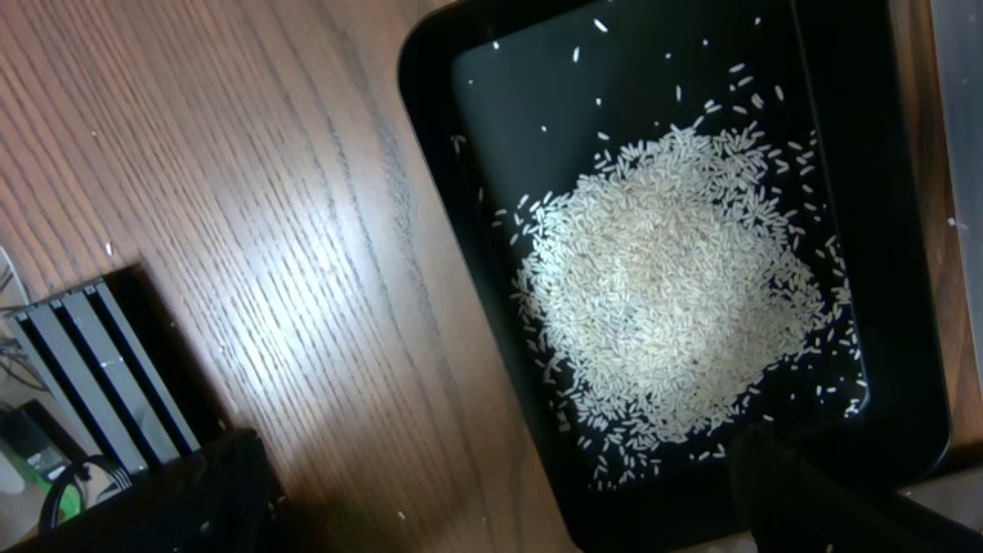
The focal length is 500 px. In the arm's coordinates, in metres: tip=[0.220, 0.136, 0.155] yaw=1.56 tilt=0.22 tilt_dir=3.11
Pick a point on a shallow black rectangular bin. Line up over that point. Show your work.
Shallow black rectangular bin: pixel (483, 99)
Where the gripper would land: (491, 268)
Gap right in the picture: about -0.005 m
Gap up in the picture: about 0.081 m
Picture right, in the arm's axes = (cos(yaw), sin(yaw)) = (cos(1.56), sin(1.56)) = (0.011, 1.000)
Picture up, in the arm's axes = (-sin(yaw), cos(yaw)) = (-1.000, 0.011)
Move = gap right * picture right + gap up * picture up = -0.005 * (0.011, 1.000) + 0.081 * (-1.000, 0.011) = (-0.081, -0.004) m
Target = tip + move = (0.220, 0.136) + (-0.081, -0.004) = (0.139, 0.132) m
Distance to move = sqrt((-0.081)^2 + (-0.004)^2) = 0.081 m
Lined up to begin with (within 0.02 m)? 0.081 >= 0.02, so no
